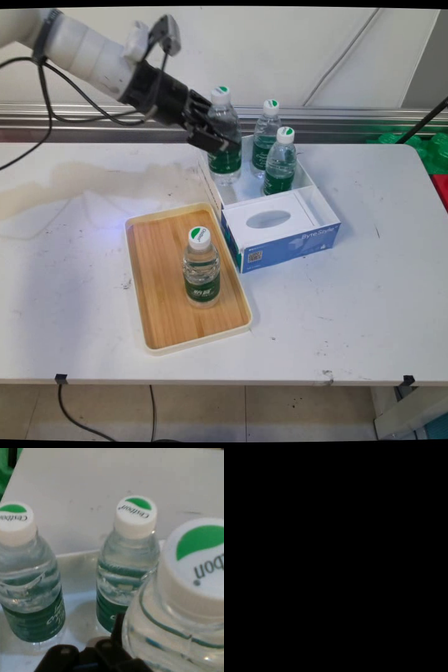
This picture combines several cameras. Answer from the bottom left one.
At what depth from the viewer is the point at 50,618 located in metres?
0.33

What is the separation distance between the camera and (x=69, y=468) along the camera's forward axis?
59.1 centimetres

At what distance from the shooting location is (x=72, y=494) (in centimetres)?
55.2

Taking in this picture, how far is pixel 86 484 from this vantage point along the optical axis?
567 millimetres

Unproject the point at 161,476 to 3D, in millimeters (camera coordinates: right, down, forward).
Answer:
(81, -139, 583)

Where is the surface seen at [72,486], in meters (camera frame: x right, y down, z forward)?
(-0.063, -0.118, 0.562)

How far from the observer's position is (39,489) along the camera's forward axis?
0.56 meters

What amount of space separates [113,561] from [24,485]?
33.3 cm

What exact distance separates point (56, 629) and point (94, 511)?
22.7 centimetres

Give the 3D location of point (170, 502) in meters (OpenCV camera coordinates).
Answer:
(0.091, -0.089, 0.544)

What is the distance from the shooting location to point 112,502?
54.2cm

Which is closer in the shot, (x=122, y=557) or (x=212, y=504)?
(x=122, y=557)

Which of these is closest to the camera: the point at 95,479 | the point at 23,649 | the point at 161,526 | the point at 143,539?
the point at 143,539

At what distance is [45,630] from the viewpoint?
342 millimetres

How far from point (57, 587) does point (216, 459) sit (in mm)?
424

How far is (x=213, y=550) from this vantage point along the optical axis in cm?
12.2

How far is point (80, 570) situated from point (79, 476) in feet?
0.77

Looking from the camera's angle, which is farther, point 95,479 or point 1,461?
point 1,461

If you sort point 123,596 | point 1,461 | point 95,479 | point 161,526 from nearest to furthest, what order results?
point 123,596
point 161,526
point 95,479
point 1,461

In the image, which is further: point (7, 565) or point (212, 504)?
point (212, 504)

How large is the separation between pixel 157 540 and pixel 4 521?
0.12m

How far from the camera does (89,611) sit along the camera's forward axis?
418 mm
